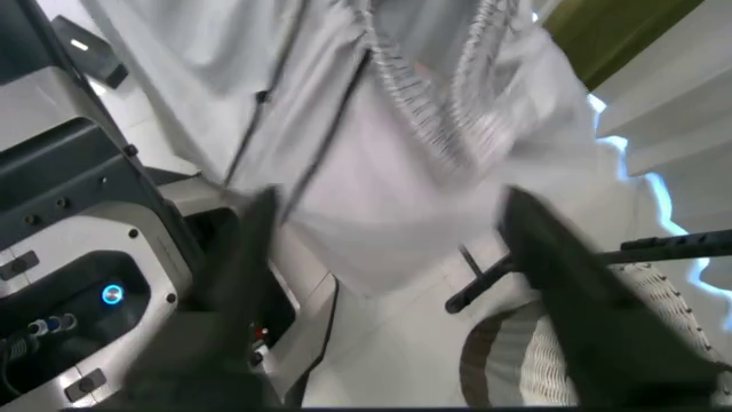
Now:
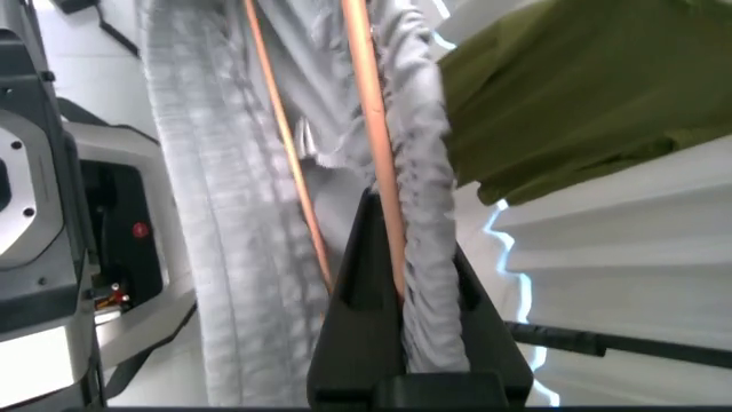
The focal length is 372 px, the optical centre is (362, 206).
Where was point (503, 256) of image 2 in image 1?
[620, 161]
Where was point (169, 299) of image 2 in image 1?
[306, 320]
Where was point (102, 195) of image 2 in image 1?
[209, 243]
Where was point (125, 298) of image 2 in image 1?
[264, 331]
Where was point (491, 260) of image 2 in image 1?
[608, 170]
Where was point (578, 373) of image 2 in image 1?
out of view
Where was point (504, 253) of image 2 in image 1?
[620, 157]
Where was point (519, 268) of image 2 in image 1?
[643, 169]
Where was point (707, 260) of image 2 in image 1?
out of view
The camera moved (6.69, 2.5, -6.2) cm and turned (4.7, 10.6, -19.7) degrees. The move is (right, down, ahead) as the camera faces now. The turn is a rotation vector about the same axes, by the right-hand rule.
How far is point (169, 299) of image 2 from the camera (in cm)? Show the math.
In image 1: (306, 320)
Lens distortion: small
Without the rotation = (306, 320) rotated by (-4.7, -10.6, 19.7) degrees = (187, 321)
Disparity in y = 321 - 299 = 22 px
Pixels from centre = 321 - 206 = 115 px
Depth = (focal length · move down - pixels from centre · move ahead) / disparity = (372 · 2.5 - 115 · (-6.2)) / 22 = (930 - (-713)) / 22 = 1643 / 22 = 74.7 cm
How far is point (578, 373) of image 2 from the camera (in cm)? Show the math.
In image 1: out of view, so can't triangulate
Estimated depth ≈ 131.0 cm
